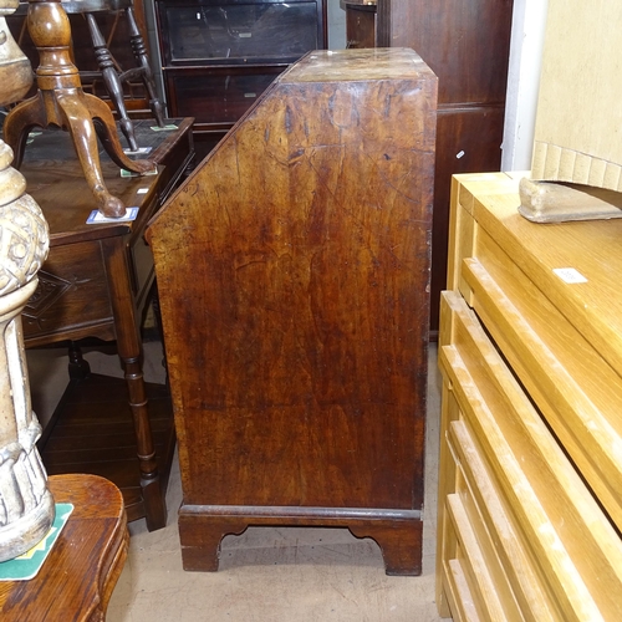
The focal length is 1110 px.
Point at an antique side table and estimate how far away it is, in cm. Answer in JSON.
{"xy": [107, 312], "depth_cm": 233.4}
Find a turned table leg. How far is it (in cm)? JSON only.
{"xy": [134, 380], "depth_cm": 244.9}
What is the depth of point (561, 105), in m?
1.682
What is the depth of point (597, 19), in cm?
158.8
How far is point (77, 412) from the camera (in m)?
3.070
